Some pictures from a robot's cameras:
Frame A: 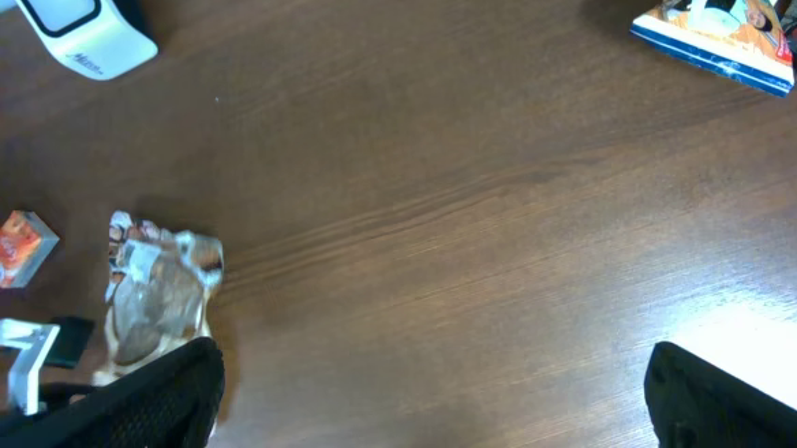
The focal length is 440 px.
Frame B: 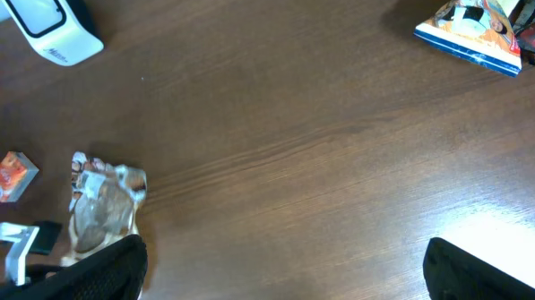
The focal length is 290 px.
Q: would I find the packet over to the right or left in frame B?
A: right
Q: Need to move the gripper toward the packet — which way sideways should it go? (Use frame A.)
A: right
